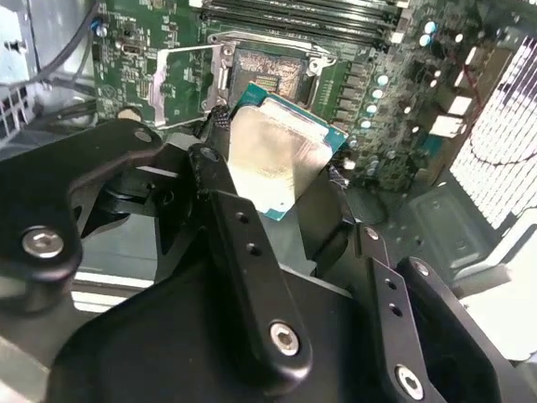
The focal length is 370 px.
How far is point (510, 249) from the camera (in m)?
0.230
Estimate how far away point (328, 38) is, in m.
0.284
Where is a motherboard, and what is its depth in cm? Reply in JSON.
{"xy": [358, 40], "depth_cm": 28.5}
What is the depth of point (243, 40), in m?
0.284
